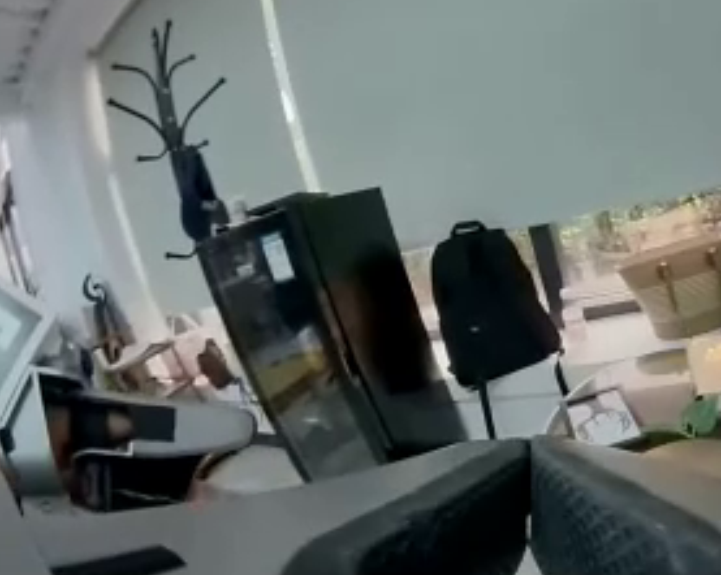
**Question:** camera to pixel column 675, row 362 longer than camera to pixel column 316, row 378? Format: JSON
**Answer:** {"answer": false}

**Question:** nearer the camera? pixel column 599, row 141 or pixel column 243, row 123
Format: JSON
**Answer:** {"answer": "pixel column 599, row 141"}

**Question:** If I'm looking through this camera, how far away is pixel column 464, row 110 (m)? Format: JSON
**Answer:** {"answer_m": 1.225}

